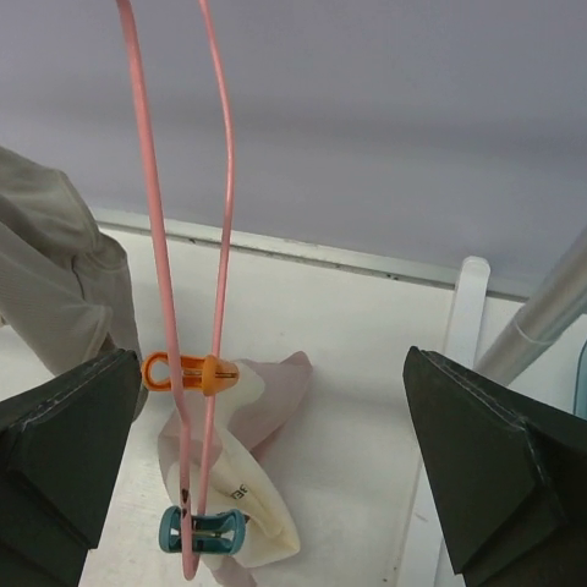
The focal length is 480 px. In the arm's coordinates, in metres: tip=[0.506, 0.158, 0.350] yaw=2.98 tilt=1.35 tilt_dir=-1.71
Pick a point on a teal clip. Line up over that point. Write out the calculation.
Teal clip: pixel (209, 528)
Where the gripper would land: (295, 479)
Gap right in the picture: about -0.030 m
Gap up in the picture: about -0.048 m
Picture right, in the arm's axes = (cos(yaw), sin(yaw)) = (cos(2.98), sin(2.98)) = (-0.987, 0.161)
Picture up, in the arm's axes = (-sin(yaw), cos(yaw)) = (-0.161, -0.987)
Move = gap right * picture right + gap up * picture up = -0.030 * (-0.987, 0.161) + (-0.048) * (-0.161, -0.987) = (0.037, 0.043) m
Target = tip + move = (0.506, 0.158) + (0.037, 0.043) = (0.543, 0.201) m
Distance to move = sqrt(0.037^2 + 0.043^2) = 0.057 m
Already lined up (within 0.02 m)? 0.057 >= 0.02, so no
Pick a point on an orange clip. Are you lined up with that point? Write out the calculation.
Orange clip: pixel (209, 376)
Where the gripper would land: (295, 479)
Gap right in the picture: about -0.028 m
Gap up in the picture: about 0.012 m
Picture right, in the arm's axes = (cos(yaw), sin(yaw)) = (cos(2.98), sin(2.98)) = (-0.987, 0.161)
Picture up, in the arm's axes = (-sin(yaw), cos(yaw)) = (-0.161, -0.987)
Move = gap right * picture right + gap up * picture up = -0.028 * (-0.987, 0.161) + 0.012 * (-0.161, -0.987) = (0.026, -0.016) m
Target = tip + move = (0.506, 0.158) + (0.026, -0.016) = (0.532, 0.142) m
Distance to move = sqrt(0.026^2 + (-0.016)^2) = 0.031 m
Lined up (within 0.02 m)? 0.031 >= 0.02, so no
